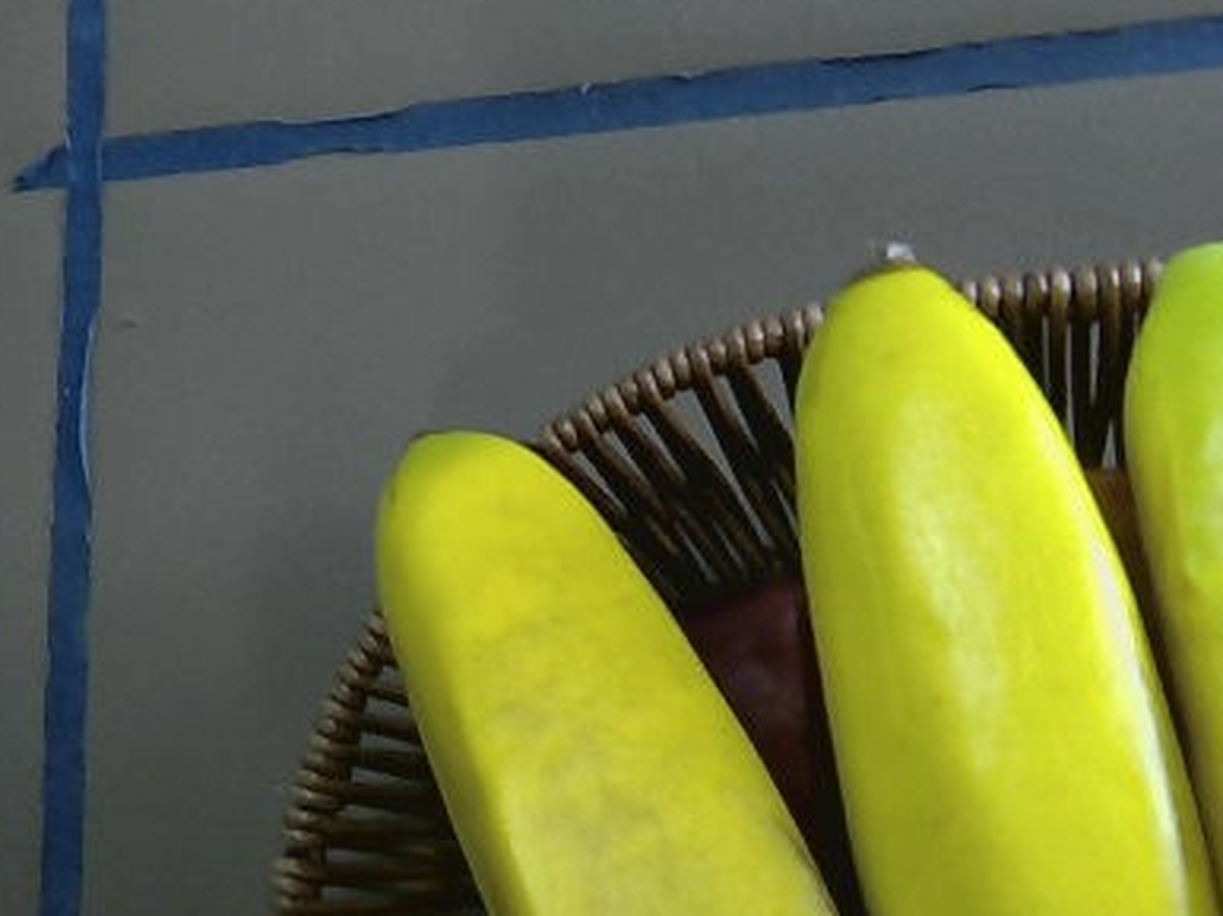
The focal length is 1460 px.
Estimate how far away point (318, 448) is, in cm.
29.4
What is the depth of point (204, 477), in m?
0.300
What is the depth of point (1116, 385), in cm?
22.1
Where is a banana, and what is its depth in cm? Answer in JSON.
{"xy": [1012, 771], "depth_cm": 15.5}
